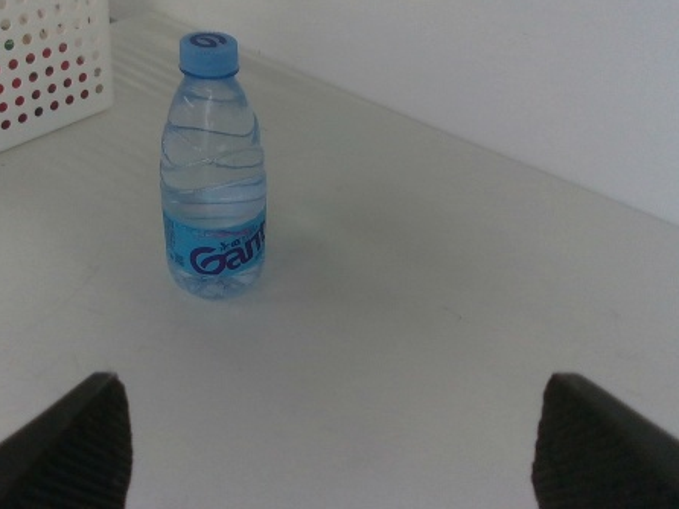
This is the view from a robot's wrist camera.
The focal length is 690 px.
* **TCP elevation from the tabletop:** 8.2 inches
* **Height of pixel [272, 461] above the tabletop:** 0.0 inches
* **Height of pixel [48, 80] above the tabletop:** 2.1 inches
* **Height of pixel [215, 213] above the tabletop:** 2.6 inches
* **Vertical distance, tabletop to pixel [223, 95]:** 5.3 inches
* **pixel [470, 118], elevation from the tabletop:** 0.8 inches
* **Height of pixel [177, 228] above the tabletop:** 2.0 inches
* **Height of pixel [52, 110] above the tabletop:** 1.0 inches
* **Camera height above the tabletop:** 12.0 inches
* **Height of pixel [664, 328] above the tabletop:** 0.0 inches
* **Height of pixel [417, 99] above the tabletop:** 0.8 inches
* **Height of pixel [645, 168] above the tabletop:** 1.3 inches
